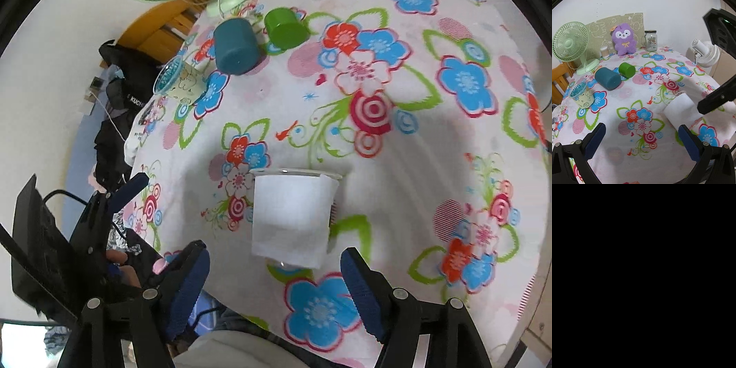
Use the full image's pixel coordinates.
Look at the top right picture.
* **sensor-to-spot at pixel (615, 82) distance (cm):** 27
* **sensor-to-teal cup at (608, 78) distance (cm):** 25
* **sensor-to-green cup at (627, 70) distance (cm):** 30
